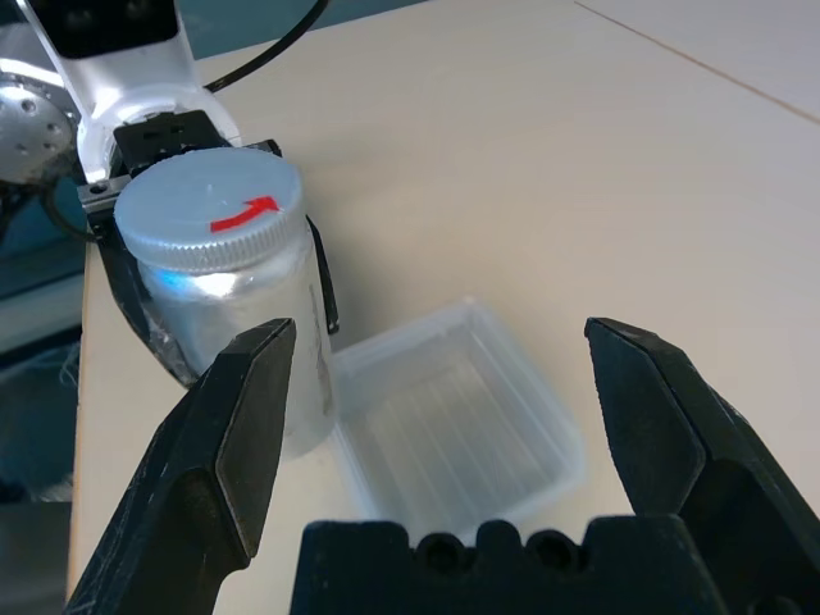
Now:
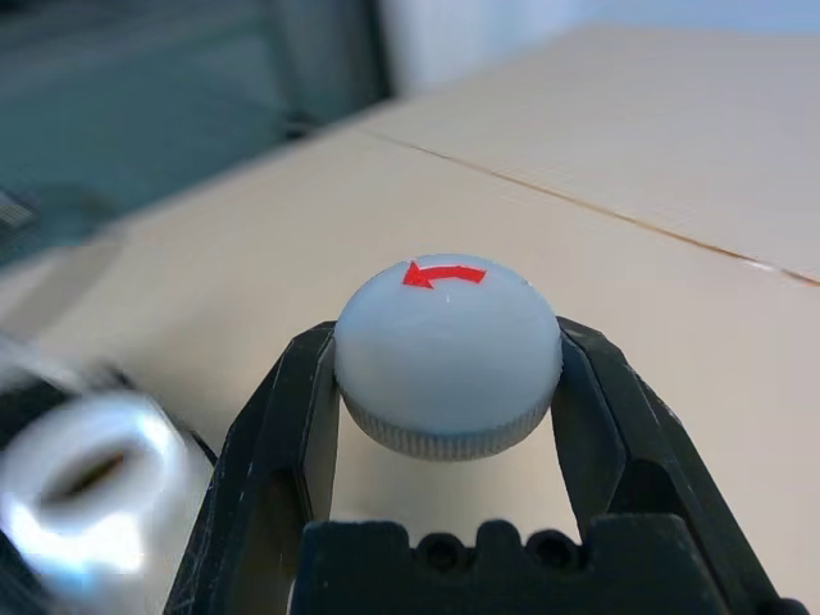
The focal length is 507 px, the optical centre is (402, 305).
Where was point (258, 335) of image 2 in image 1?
[410, 166]
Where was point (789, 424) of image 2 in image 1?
out of view
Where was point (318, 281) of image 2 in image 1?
[477, 131]
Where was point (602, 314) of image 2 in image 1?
[776, 227]
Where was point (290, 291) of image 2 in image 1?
[447, 135]
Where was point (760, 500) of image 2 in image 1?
out of view
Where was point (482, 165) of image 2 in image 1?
[680, 54]
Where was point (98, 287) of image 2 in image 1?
[269, 95]
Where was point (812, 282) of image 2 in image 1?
out of view
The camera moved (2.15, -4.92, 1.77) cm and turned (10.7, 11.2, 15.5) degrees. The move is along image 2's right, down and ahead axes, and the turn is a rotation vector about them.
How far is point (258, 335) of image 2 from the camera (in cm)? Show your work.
Same point in image 1: (410, 166)
Lens distortion: small
Corrected for the turn = (410, 166) rotated by (-10.7, -11.2, -15.5) degrees = (287, 277)
Parallax in y = 277 - 335 = -58 px
Pixels from centre = 277 - 305 = -28 px
Depth = (focal length · move down - pixels from centre · move ahead) / parallax = (507 · (-4.92) - (-28) · 1.77) / (-58) = (-2494.44 - (-49.56)) / (-58) = -2444.88 / (-58) = 42.2 cm
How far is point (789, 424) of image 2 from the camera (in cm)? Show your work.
Same point in image 1: out of view, so can't triangulate
Depth ≈ 28.4 cm
